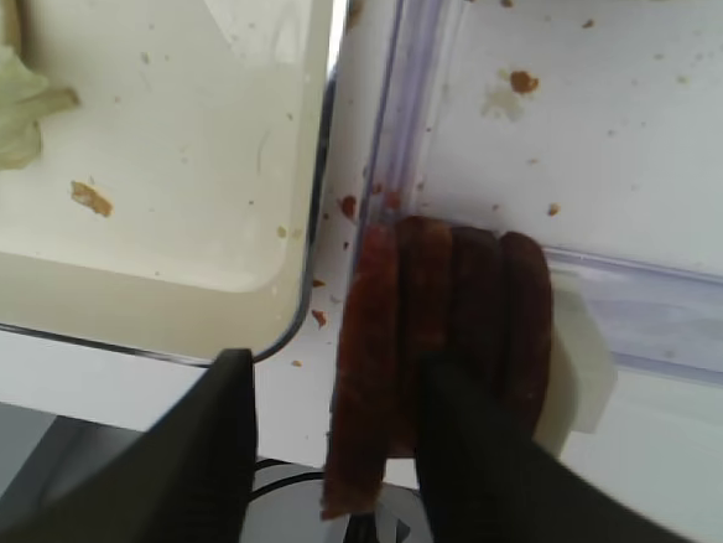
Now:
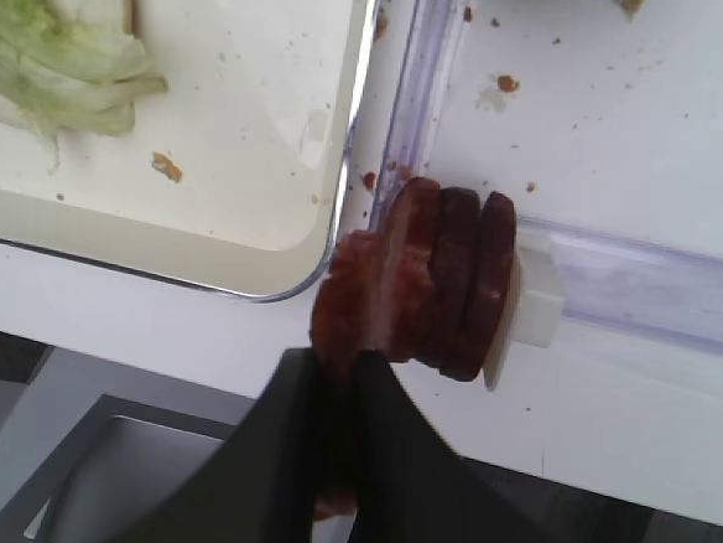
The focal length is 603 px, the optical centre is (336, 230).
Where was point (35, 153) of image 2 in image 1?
out of view
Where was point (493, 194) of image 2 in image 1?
[514, 235]
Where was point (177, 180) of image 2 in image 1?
[106, 214]
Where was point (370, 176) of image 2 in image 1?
[350, 201]
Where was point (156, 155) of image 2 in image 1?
[76, 185]
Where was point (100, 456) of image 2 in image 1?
[75, 468]
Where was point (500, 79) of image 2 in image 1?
[514, 77]
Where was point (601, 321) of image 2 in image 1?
[637, 361]
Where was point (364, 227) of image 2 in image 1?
[346, 263]
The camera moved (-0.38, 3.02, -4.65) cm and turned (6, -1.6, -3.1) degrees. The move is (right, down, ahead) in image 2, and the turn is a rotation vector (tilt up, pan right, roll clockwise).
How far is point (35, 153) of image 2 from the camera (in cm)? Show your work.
Same point in image 1: out of view, so can't triangulate
Estimated depth ≈ 24.0 cm
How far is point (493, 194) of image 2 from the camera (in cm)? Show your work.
Same point in image 1: (514, 235)
Lens distortion: small
With the camera's turn undone = (514, 235) rotated by (-6, 1.6, 3.1) degrees = (532, 309)
Shift in y = 309 - 194 = 115 px
Pixels from centre = 309 - 230 = 79 px
Depth = (focal length * move down - pixels from centre * move ahead) / shift = (603 * 3.02 - 79 * (-4.65)) / 115 = (1821.06 - (-367.35)) / 115 = 2188.41 / 115 = 19.0 cm
